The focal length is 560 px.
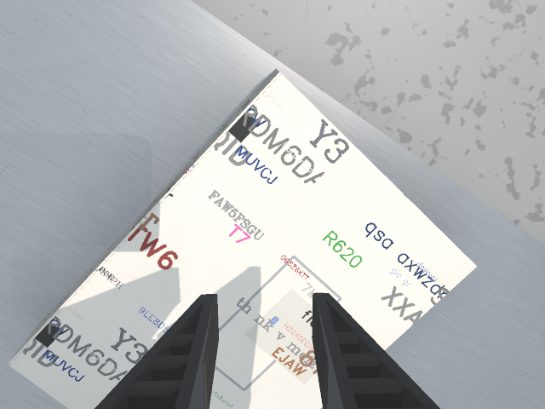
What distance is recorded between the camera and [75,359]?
0.849 ft

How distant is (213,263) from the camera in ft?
0.816

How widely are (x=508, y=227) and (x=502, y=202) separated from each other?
0.55 inches

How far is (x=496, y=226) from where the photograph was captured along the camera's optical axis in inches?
11.29

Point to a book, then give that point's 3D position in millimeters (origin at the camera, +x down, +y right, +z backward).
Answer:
(260, 257), at (24, -5, -249)

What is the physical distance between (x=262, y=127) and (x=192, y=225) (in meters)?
0.052

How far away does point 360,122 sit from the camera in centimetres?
27.0

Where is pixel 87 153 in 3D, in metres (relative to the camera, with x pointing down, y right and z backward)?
(-0.024, -0.089, -0.269)

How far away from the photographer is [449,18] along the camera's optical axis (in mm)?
259

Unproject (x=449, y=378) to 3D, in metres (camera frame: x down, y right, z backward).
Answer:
(0.096, 0.097, -0.310)

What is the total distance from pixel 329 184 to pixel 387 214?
2.9 centimetres

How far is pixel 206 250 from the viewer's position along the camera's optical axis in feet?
0.809

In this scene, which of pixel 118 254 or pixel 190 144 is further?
pixel 190 144

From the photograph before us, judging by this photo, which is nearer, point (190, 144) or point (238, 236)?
point (238, 236)

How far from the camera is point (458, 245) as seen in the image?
0.948 ft

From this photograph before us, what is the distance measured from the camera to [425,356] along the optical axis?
1.003 feet

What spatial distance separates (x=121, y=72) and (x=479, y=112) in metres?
0.171
